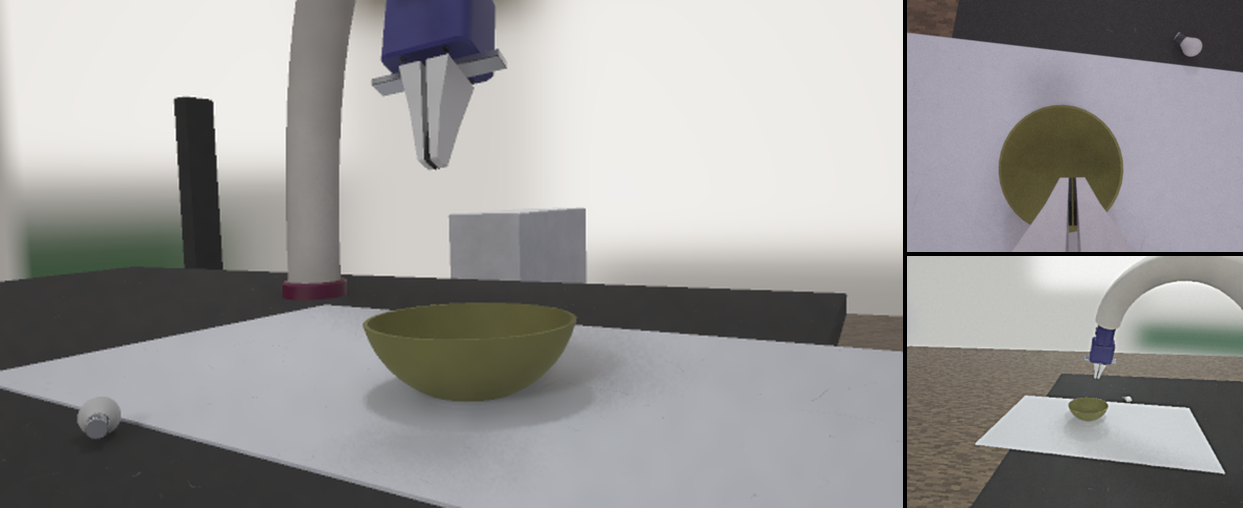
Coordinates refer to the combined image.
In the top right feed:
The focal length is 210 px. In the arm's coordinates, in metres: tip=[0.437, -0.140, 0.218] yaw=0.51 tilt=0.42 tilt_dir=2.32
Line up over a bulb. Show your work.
Bulb: pixel (1188, 44)
Spot straight below the gripper: (1084, 168)
Error right in the image ~ 0.139 m
Error up in the image ~ 0.157 m
Image right, in the arm's axes = (cos(yaw), sin(yaw)) = (cos(0.51), sin(0.51)) = (0.873, 0.488)
Image up, in the arm's axes = (-sin(yaw), cos(yaw)) = (-0.488, 0.873)
Move = error right * image right + error up * image up = 0.139 * (0.873, 0.488) + 0.157 * (-0.488, 0.873) = (0.045, 0.205) m
New position = tip + move = (0.437, -0.140) + (0.045, 0.205) = (0.482, 0.065) m
Length of the move = sqrt(0.045**2 + 0.205**2) = 0.210 m
Lined up already (within 0.02 m)? 0.210 >= 0.02, so no
